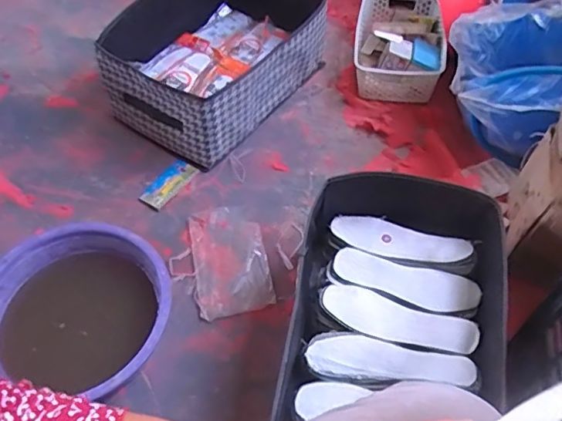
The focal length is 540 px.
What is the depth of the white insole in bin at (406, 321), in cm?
78.5
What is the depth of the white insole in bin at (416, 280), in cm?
82.6
